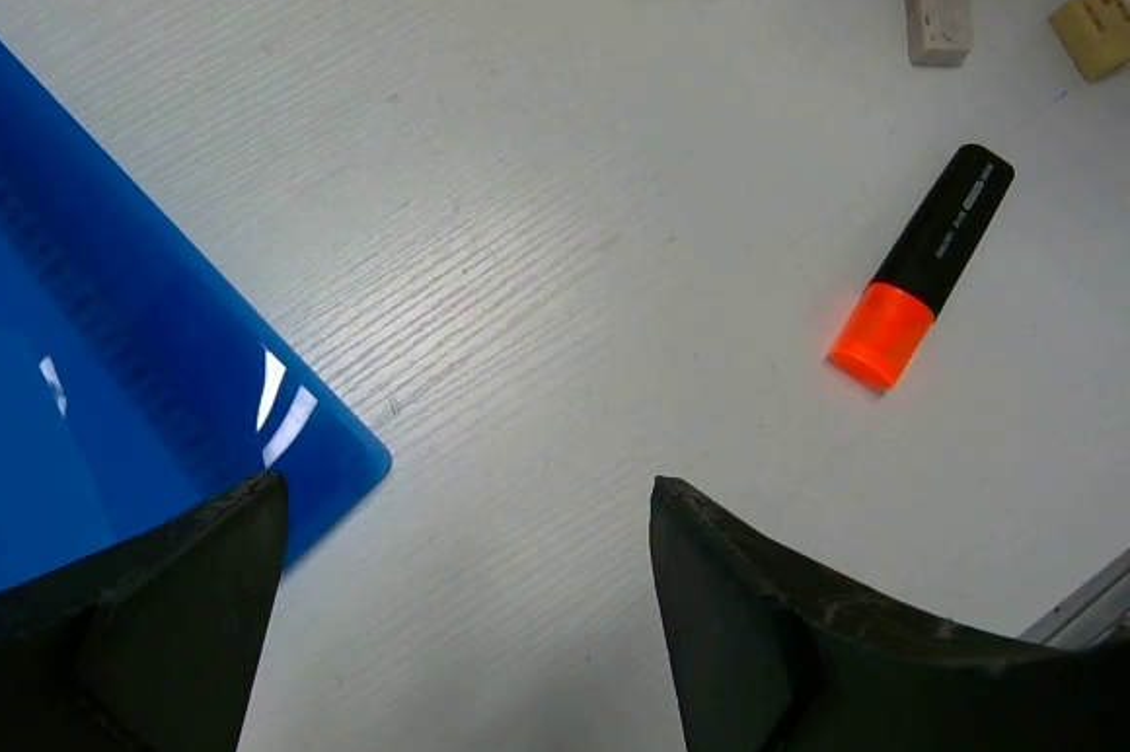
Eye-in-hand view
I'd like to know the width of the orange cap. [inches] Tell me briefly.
Approximately 1.0 inches.
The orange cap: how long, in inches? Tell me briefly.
1.4 inches, roughly.
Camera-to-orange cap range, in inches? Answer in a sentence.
The orange cap sits about 11.0 inches away.
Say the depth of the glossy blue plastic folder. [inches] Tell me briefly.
About 10.3 inches.
